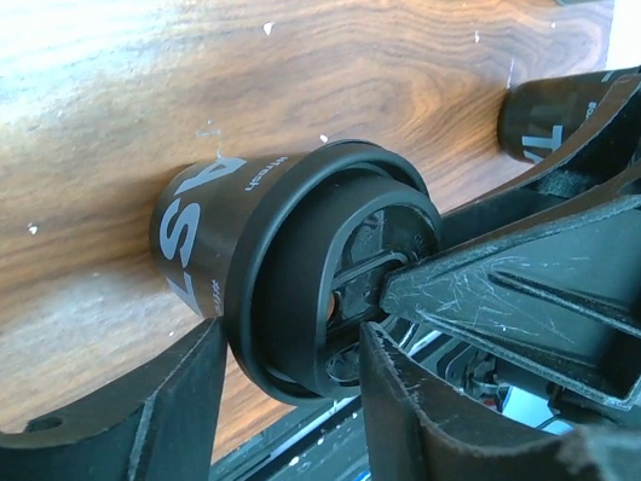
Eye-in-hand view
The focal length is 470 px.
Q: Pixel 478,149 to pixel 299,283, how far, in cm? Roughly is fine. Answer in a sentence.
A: Pixel 478,149 and pixel 299,283 are 29 centimeters apart.
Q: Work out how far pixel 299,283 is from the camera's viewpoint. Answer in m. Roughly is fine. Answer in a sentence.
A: The estimated depth of pixel 299,283 from the camera is 0.13 meters.
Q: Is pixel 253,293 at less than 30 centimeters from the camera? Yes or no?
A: yes
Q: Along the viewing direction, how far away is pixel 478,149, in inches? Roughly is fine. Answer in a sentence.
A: Pixel 478,149 has a depth from the camera of 15 inches.
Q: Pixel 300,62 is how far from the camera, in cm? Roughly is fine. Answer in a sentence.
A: The depth of pixel 300,62 is 24 centimeters.
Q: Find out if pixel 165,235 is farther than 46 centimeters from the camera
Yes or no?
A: no
